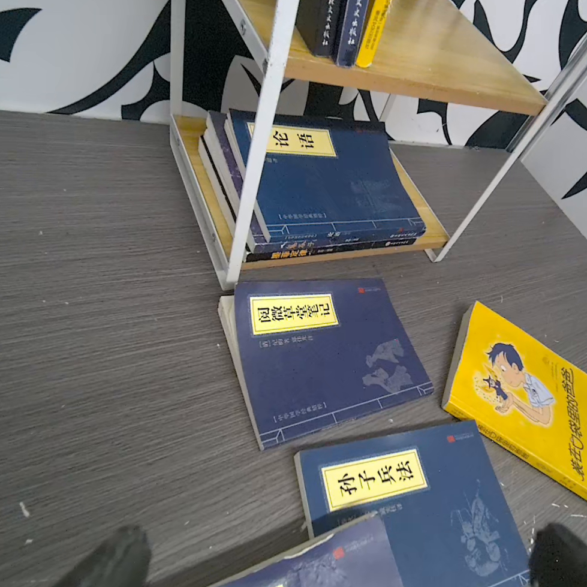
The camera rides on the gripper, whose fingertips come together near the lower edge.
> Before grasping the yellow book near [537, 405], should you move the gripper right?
Yes
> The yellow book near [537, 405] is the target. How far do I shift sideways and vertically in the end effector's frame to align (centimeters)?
22.2 centimeters right, 18.8 centimeters down
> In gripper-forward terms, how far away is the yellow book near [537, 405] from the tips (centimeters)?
29.2 centimeters
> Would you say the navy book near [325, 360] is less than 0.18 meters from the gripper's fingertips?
No
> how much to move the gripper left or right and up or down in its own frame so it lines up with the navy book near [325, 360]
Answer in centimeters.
0.8 centimeters left, 11.0 centimeters down
